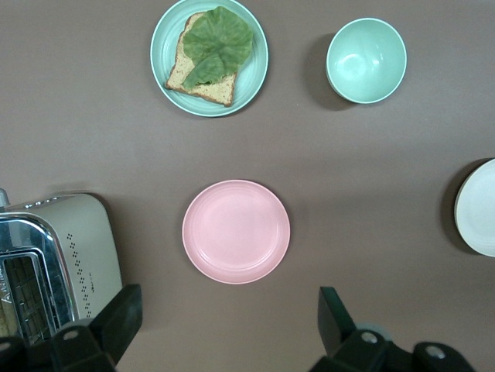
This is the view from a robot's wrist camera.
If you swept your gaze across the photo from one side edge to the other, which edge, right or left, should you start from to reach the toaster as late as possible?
Right
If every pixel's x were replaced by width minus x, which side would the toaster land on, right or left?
Right
